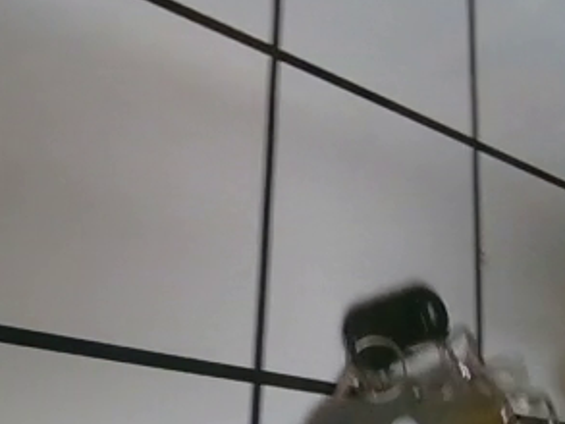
sensor-to-point at (2, 255) distance: 168 millimeters
distance camera to the point at (527, 41): 347 millimeters
the point at (270, 276) range from camera: 221 millimeters
the point at (180, 191) depth value: 206 millimeters
depth at the point at (27, 353): 166 millimeters
true distance the point at (272, 39) to the point at (27, 353): 127 millimeters
the point at (180, 191) distance from the point at (527, 41): 202 millimeters
